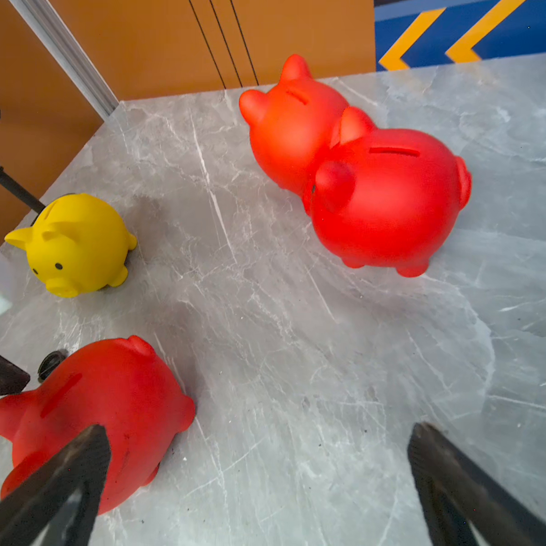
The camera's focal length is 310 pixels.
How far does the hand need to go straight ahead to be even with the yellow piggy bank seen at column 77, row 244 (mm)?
roughly 239 mm

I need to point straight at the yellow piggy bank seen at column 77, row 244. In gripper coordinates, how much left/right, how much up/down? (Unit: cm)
left by 19.6 cm / down by 3.8 cm

